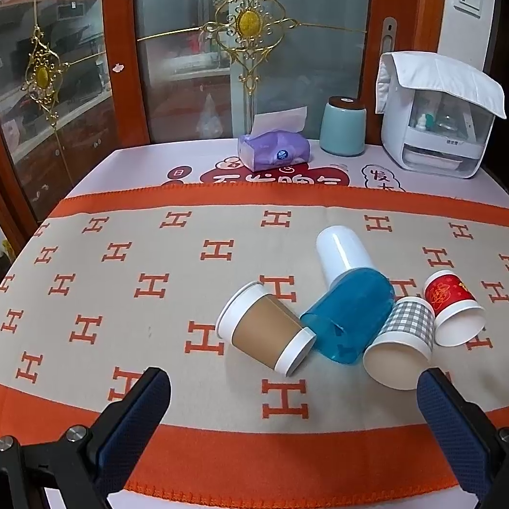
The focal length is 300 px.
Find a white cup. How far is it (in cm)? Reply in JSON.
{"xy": [343, 253], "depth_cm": 35.7}
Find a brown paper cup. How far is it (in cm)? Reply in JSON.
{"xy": [266, 329], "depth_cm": 28.1}
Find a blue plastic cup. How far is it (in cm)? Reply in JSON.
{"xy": [348, 322], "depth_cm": 28.6}
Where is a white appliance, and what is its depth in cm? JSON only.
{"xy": [437, 119], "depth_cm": 55.4}
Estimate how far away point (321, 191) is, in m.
0.55
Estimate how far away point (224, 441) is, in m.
0.26
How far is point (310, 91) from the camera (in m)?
0.68
